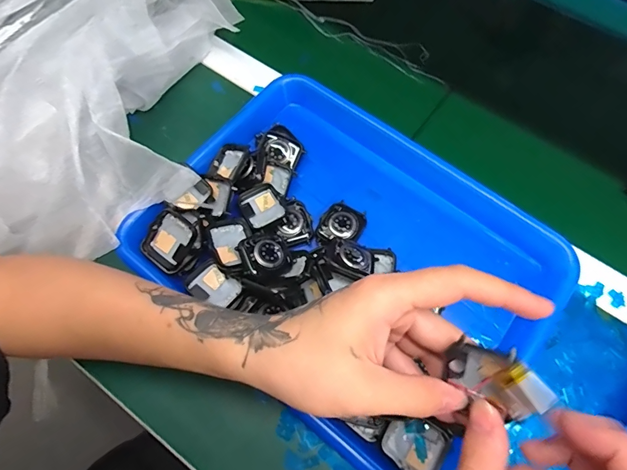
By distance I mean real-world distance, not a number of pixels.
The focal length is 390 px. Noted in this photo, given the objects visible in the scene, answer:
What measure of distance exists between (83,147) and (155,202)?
0.249 ft

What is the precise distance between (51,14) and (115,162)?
121 mm

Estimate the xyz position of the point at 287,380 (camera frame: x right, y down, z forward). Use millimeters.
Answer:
(-13, 75, 201)

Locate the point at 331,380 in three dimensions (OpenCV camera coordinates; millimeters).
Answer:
(9, 72, 193)

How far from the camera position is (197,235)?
0.32 metres

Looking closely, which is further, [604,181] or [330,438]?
[604,181]

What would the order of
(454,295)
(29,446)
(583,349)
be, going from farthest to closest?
(29,446) → (583,349) → (454,295)

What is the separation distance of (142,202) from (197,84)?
0.555 feet

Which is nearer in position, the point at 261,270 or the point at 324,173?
the point at 261,270

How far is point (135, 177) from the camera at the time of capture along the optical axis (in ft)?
1.10

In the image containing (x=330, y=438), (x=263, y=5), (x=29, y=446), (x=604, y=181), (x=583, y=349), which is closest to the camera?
(x=330, y=438)

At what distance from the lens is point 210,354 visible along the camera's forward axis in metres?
0.22

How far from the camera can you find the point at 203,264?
334mm

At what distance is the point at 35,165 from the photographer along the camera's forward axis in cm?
32.1

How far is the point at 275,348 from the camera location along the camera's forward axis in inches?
8.10

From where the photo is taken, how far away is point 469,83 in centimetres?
90.6

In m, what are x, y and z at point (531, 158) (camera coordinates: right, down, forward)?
(0.227, -0.080, 0.408)

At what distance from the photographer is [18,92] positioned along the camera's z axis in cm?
30.1

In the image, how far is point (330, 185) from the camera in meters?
0.38

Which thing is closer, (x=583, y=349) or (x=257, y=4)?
(x=583, y=349)

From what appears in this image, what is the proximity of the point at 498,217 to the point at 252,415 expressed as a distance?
0.27 metres

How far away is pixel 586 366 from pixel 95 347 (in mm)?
386

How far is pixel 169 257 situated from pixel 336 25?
33.6 centimetres
